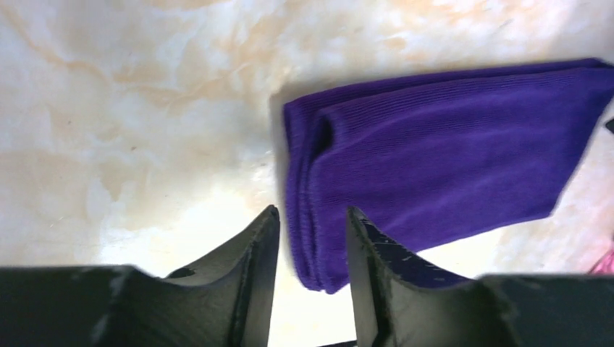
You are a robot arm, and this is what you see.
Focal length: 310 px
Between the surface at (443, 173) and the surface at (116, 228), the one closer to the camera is the surface at (116, 228).
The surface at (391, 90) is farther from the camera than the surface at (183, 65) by 0.041 meters.
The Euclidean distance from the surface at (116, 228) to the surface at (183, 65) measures 0.087 meters.
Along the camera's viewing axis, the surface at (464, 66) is 0.205 meters out.
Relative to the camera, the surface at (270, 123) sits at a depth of 0.164 meters.
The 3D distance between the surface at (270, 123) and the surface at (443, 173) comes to 0.136 meters.
